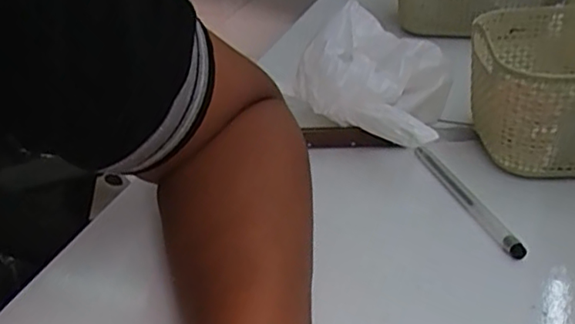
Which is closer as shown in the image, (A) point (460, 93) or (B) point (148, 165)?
(B) point (148, 165)

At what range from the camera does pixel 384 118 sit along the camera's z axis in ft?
1.418

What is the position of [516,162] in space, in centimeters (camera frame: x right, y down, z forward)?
(15.8, 0.0, 41.3)

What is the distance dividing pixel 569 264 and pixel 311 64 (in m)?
0.256

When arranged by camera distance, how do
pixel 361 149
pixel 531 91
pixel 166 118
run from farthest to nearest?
pixel 361 149 > pixel 531 91 > pixel 166 118

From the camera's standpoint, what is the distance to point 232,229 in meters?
0.294

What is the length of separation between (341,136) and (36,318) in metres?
0.252

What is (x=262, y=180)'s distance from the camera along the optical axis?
0.321 metres

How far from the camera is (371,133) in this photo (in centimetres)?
45.0

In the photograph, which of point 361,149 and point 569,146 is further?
point 361,149

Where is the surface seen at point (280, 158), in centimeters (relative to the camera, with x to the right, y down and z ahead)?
(-0.4, -0.2, 33.9)

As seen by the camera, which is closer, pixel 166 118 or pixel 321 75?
pixel 166 118

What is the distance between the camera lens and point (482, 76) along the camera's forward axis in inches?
16.89

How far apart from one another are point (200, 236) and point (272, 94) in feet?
0.382

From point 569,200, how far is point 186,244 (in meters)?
0.286

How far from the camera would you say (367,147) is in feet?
1.530

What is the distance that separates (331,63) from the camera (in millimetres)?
439

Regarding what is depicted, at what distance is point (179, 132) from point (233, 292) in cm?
9.9

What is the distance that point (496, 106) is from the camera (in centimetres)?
42.0

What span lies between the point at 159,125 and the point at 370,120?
0.183 meters

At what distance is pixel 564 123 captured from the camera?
1.276 ft

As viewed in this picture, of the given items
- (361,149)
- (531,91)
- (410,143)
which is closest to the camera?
(531,91)

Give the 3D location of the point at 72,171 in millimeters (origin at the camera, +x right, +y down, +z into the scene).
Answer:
(-112, 5, 313)
